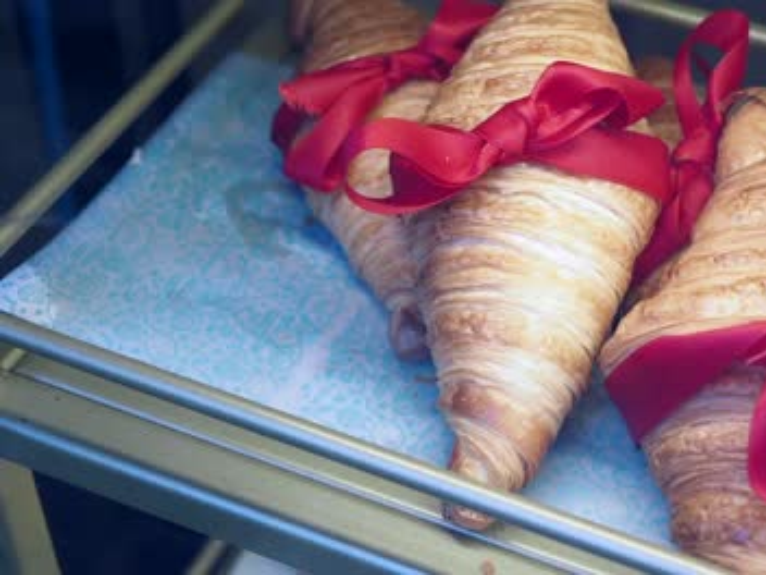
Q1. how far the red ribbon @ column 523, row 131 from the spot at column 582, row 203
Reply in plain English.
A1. Approximately 2.7 cm.

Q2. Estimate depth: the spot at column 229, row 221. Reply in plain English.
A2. I'd estimate 78.0 cm.

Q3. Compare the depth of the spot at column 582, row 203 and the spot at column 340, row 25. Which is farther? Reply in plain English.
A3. The spot at column 340, row 25 is deeper.

